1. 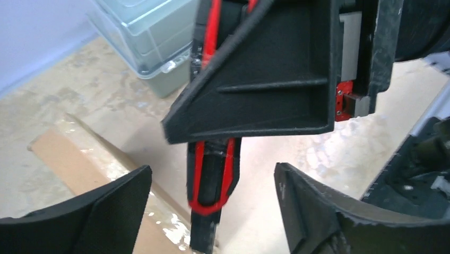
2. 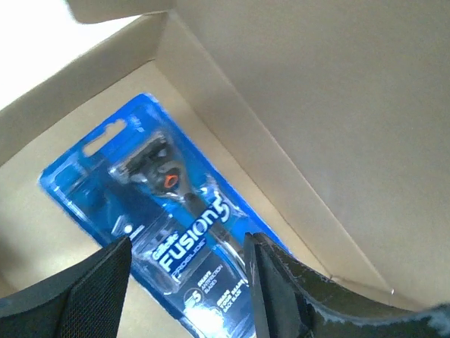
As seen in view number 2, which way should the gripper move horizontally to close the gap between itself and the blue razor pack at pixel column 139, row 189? left
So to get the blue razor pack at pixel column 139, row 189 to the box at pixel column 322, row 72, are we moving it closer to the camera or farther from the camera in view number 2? closer
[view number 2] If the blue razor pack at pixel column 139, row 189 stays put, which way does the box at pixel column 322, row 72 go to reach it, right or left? left
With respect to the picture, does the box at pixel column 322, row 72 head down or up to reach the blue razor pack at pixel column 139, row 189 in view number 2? down
